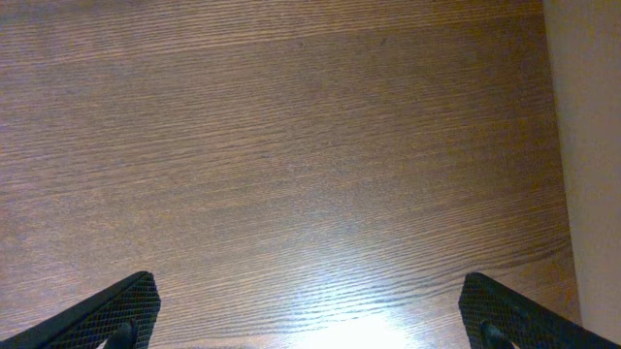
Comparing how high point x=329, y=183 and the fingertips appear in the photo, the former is higher.
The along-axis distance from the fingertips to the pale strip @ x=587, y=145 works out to 0.236 m.
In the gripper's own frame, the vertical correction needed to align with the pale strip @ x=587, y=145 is 0.037 m down.
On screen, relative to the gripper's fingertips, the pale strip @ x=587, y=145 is higher.
